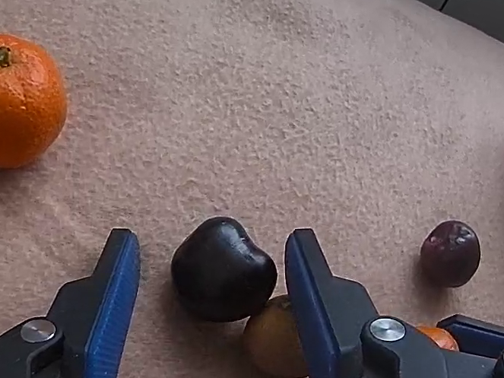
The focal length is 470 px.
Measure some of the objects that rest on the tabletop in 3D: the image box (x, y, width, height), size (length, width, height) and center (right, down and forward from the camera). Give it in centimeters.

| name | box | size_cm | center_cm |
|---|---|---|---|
| black round fruit | [171, 217, 106, 105] | [2.6, 2.0, 1.8] | [-0.9, 2.4, 12.0] |

